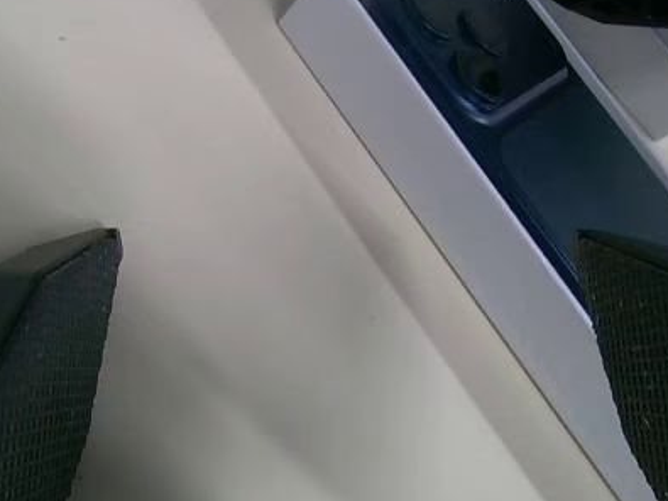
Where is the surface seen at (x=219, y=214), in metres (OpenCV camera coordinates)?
(-0.022, -0.007, 0.127)

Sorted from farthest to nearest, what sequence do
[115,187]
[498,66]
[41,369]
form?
[498,66], [115,187], [41,369]

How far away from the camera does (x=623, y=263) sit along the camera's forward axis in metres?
0.091

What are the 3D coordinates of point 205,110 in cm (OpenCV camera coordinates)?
(-2.7, -2.9, 13.8)

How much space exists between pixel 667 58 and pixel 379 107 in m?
0.169

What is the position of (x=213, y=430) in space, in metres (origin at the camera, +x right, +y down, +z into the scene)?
(-0.019, 0.029, 0.107)

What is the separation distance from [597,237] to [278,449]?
6.0cm

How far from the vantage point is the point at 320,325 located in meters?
0.130

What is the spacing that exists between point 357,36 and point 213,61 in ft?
0.107

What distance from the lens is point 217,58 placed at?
147 mm

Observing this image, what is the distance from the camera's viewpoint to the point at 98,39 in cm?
12.7

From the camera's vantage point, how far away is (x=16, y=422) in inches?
2.53

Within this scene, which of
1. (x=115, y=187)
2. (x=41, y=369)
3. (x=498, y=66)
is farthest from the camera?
(x=498, y=66)

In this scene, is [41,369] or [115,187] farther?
[115,187]

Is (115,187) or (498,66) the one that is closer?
(115,187)

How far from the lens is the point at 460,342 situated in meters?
0.151

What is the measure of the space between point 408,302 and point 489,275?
1.9cm

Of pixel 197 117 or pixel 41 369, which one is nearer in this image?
pixel 41 369

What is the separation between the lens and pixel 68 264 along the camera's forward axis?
7.7cm

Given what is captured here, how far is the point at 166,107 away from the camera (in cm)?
13.1

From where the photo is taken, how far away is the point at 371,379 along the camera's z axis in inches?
5.20

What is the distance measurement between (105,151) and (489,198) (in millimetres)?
77
